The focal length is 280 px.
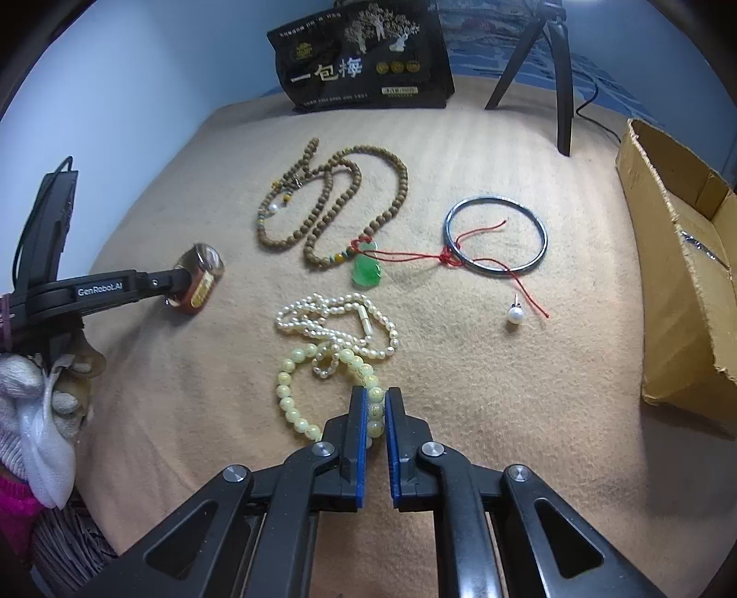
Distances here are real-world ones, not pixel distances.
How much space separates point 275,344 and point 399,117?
289 millimetres

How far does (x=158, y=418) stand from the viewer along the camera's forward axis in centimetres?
16.0

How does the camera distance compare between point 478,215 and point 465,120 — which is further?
point 465,120

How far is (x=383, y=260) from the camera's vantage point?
17.4cm

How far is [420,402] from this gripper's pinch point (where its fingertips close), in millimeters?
23

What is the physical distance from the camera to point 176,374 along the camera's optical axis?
0.17m

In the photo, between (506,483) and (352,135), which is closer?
(506,483)

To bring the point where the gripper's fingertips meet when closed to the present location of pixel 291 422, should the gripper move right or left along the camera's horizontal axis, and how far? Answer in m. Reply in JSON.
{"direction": "left", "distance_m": 0.043}

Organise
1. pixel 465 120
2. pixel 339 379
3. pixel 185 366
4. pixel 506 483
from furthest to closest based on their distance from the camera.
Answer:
pixel 465 120, pixel 185 366, pixel 339 379, pixel 506 483

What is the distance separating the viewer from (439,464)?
0.07 meters

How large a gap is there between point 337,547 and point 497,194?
0.815 ft

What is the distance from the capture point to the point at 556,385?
11.9cm

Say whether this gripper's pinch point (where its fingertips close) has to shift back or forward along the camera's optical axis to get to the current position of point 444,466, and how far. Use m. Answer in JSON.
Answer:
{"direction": "back", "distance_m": 0.059}

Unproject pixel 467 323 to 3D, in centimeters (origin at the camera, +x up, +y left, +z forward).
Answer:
(-0.2, -5.1, 14.4)

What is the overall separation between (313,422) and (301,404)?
12 millimetres

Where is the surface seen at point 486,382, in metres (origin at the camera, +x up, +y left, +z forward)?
(-0.031, -0.057, 0.129)

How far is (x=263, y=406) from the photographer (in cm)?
14.8

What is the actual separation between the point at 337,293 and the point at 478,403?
102 millimetres

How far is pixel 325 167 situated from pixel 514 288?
0.19m

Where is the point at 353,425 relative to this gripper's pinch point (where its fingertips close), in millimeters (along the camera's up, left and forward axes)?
(1, 7, -38)

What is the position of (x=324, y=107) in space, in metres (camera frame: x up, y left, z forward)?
(0.306, 0.067, 0.320)

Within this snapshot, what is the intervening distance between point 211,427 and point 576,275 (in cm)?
24.7

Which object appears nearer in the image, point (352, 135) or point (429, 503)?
point (429, 503)

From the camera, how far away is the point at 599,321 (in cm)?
12.6

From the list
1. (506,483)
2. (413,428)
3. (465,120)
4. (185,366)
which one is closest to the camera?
(506,483)

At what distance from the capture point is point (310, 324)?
0.16 m

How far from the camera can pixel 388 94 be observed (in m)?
0.27
